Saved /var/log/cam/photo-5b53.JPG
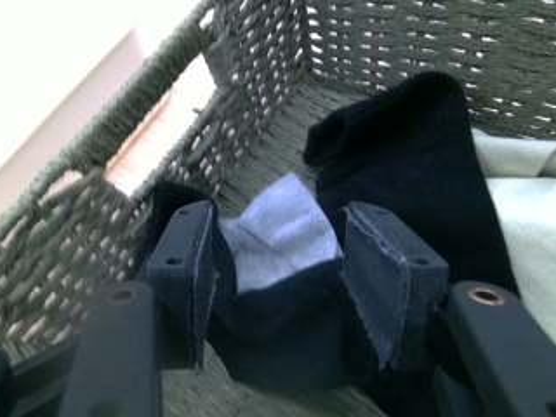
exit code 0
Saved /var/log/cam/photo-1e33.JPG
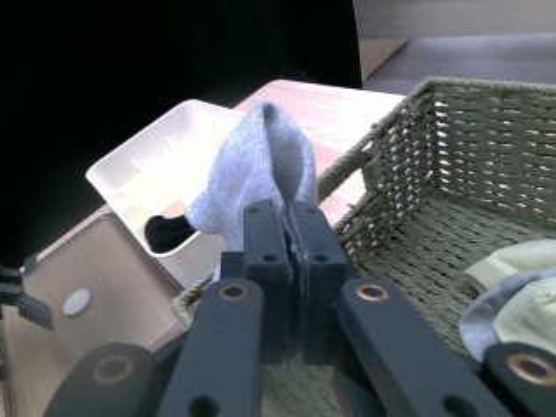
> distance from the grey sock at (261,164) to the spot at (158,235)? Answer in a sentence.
The estimated distance from the spot at (158,235) to the grey sock at (261,164) is 23.5 cm.
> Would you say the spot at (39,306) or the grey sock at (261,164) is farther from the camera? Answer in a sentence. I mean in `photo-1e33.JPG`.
Of the spot at (39,306) and the grey sock at (261,164), the camera is farther from the spot at (39,306).
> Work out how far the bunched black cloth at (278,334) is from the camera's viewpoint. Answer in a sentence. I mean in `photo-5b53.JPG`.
The depth of the bunched black cloth at (278,334) is 18.6 cm.
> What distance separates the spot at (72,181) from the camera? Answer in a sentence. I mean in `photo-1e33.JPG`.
The spot at (72,181) has a depth from the camera of 125.7 cm.
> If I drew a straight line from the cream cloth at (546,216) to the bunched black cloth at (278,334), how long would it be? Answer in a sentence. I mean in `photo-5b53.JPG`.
The direct distance between the cream cloth at (546,216) and the bunched black cloth at (278,334) works out to 12.3 cm.
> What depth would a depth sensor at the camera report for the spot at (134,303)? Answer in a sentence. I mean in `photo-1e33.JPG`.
The distance between the lens and the spot at (134,303) is 40.0 cm.
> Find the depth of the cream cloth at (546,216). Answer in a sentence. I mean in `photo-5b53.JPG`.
Seen from the camera, the cream cloth at (546,216) lies at a depth of 15.4 cm.
